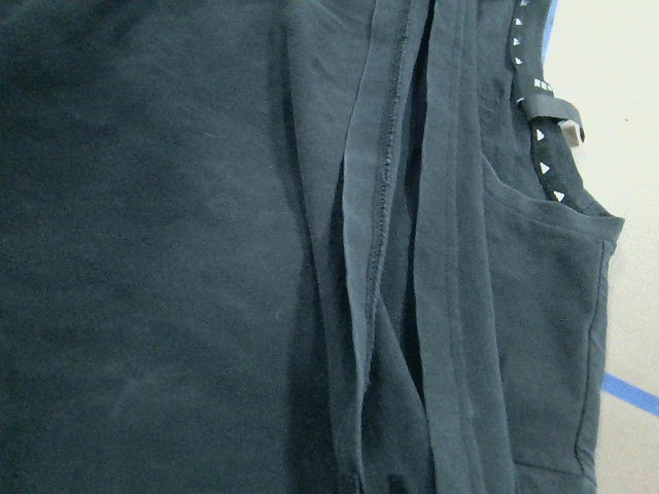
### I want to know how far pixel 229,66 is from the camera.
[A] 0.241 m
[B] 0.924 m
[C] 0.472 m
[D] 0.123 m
A

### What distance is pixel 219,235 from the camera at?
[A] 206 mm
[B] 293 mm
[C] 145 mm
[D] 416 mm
A

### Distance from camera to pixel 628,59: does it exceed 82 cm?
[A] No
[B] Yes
A

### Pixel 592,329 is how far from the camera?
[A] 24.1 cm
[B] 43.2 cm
A

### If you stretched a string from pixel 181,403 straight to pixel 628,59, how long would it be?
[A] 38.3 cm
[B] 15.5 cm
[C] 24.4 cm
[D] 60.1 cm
A

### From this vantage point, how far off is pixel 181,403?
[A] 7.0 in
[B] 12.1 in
A

